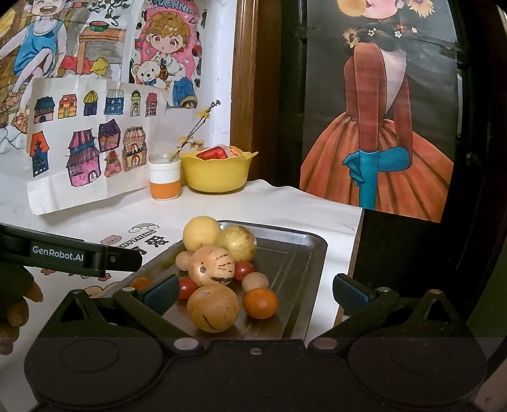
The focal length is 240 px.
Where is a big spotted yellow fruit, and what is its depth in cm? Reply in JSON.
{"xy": [212, 307], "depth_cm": 17.8}
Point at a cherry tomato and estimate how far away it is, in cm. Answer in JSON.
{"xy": [243, 269], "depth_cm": 26.1}
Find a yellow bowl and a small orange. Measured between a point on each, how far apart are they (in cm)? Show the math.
Yellow bowl: at (219, 177), depth ≈ 56.1 cm
Small orange: at (261, 302), depth ≈ 20.4 cm
Gap in the image plane ≈ 19.7 cm
Depth gap = 56.1 - 20.4 = 35.7 cm
Total distance = sqrt(gap in the image plane^2 + depth gap^2) = sqrt(19.7^2 + 35.7^2) = 40.8 cm
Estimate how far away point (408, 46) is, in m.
0.539
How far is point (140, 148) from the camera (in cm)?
49.9
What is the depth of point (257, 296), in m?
0.209
